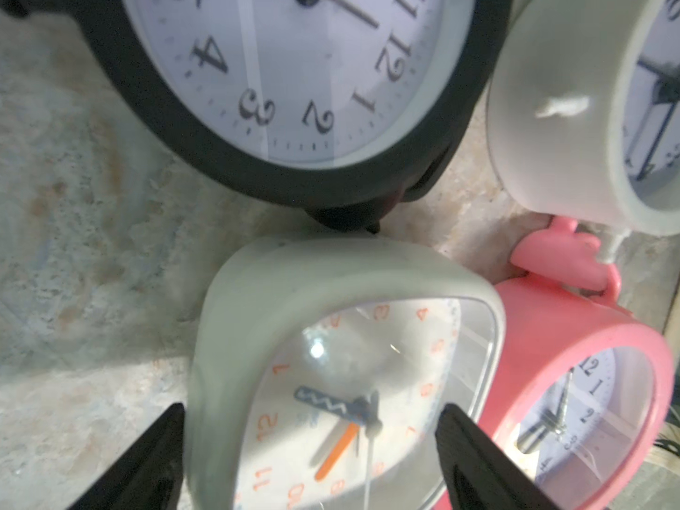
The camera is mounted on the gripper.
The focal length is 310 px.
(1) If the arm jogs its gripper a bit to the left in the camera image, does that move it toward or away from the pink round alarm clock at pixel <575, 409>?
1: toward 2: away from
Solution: 2
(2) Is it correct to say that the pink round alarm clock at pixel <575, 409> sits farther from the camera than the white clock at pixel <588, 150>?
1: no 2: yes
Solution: 2
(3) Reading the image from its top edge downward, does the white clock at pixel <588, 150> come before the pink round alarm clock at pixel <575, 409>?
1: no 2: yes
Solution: 2
